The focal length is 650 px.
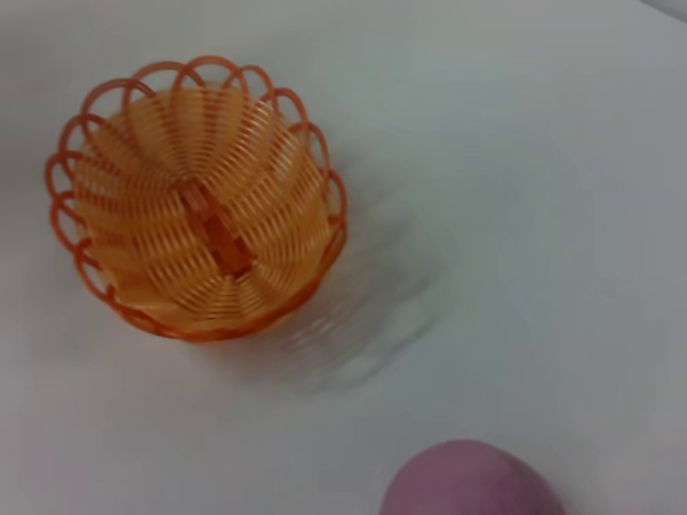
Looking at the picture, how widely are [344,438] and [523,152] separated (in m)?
0.180

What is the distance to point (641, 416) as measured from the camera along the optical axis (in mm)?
255

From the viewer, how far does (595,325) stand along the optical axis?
0.281 metres

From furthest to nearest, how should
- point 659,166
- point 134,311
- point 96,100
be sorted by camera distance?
point 96,100
point 659,166
point 134,311

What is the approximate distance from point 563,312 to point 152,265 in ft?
0.632

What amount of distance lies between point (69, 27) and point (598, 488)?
1.495 feet

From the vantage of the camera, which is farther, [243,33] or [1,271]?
[243,33]

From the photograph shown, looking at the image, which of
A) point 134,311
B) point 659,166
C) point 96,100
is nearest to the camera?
point 134,311

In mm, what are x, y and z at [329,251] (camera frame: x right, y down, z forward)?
(-10, -3, 288)

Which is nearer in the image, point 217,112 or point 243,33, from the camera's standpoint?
point 217,112

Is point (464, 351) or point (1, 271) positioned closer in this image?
point (464, 351)

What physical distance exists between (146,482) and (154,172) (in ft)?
0.551

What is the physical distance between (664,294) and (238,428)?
0.192m

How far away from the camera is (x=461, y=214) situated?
0.326 m

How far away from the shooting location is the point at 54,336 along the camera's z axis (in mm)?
312

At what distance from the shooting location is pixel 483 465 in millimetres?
240

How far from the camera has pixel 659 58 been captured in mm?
376

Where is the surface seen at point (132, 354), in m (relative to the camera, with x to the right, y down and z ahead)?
(-0.100, 0.044, 0.301)

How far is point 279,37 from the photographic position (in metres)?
0.438

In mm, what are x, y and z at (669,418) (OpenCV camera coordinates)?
(123, 62, 254)

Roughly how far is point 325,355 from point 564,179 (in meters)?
0.152

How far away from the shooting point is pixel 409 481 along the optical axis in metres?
0.245

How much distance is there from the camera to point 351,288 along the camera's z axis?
0.308m
